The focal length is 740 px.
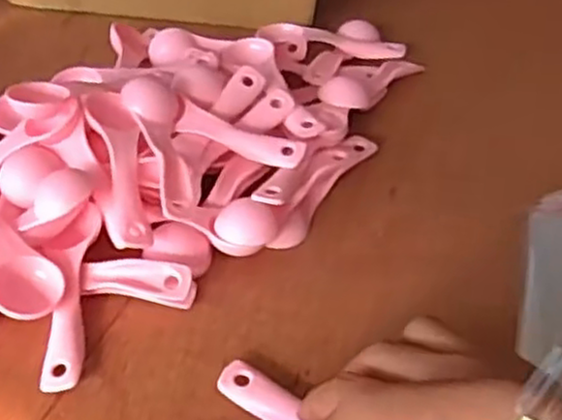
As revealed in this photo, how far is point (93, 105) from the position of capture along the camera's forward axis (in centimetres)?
44.3

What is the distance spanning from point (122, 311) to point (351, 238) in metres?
0.141

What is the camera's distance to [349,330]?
396 millimetres

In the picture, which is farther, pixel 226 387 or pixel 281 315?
pixel 281 315

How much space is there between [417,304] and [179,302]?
12.7 centimetres

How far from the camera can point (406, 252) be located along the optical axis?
0.436m

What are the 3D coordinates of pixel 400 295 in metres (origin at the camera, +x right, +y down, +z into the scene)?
(0.065, 0.047, 0.412)

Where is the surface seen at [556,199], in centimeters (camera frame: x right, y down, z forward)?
(17.1, -0.6, 47.5)

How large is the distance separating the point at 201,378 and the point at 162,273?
60 mm

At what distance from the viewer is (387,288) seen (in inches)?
16.33

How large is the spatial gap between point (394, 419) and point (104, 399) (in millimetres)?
187

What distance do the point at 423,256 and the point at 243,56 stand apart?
199 millimetres

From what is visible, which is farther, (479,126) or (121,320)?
(479,126)

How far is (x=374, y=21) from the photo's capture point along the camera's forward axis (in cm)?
64.9

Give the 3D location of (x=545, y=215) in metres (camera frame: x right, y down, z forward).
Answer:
(0.159, 0.003, 0.462)

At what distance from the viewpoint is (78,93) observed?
1.460ft

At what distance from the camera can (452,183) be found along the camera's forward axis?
0.492 m

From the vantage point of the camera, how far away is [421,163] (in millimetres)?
509

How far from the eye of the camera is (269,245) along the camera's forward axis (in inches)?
17.13

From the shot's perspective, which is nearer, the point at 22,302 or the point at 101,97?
the point at 22,302

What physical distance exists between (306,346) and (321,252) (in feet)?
0.227

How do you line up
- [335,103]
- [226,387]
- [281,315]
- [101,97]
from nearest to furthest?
[226,387], [281,315], [101,97], [335,103]

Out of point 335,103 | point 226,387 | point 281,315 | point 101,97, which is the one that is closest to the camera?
point 226,387
